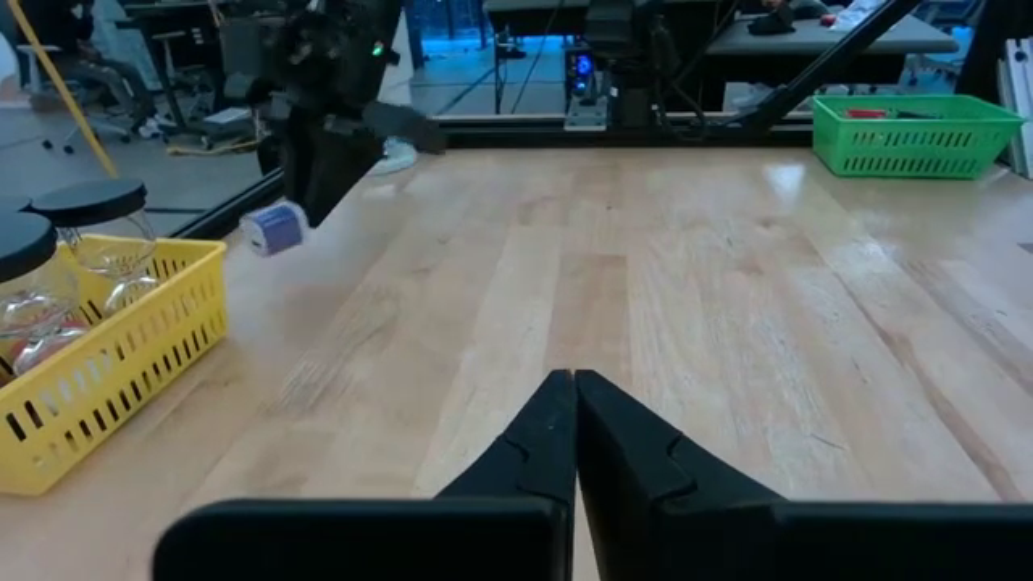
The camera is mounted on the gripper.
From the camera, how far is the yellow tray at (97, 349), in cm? 23.7cm
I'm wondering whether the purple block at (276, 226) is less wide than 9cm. Yes
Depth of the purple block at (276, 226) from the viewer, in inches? 14.6in
